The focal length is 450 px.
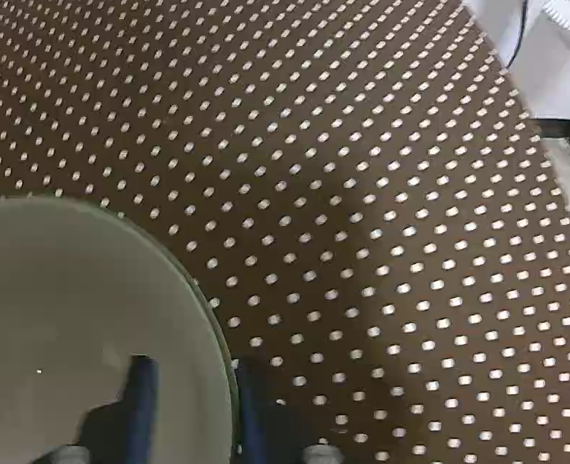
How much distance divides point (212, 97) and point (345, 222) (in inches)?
3.65

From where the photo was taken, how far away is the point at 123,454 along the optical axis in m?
0.074

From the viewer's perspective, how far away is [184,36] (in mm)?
239

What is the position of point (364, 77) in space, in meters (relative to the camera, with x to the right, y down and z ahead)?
(0.046, -0.083, 0.233)

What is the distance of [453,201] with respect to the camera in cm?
20.6

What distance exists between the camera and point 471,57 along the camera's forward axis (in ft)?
0.820

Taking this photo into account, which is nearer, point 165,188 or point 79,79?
point 165,188

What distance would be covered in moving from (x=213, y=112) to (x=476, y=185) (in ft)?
0.447

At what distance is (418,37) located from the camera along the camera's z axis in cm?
25.2

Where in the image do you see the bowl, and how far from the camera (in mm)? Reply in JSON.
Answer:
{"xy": [44, 341], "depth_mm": 123}

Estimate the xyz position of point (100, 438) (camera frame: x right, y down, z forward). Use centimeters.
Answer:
(-3.6, 4.2, 7.8)

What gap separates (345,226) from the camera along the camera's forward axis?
0.646 feet

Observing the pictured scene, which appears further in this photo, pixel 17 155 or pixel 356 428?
pixel 17 155

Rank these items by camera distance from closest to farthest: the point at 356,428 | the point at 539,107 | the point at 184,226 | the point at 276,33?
the point at 356,428 < the point at 184,226 < the point at 276,33 < the point at 539,107

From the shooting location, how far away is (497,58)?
0.832 feet

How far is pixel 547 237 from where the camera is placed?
20.4cm

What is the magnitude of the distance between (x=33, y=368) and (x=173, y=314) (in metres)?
0.057

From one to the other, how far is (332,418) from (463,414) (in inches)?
2.27
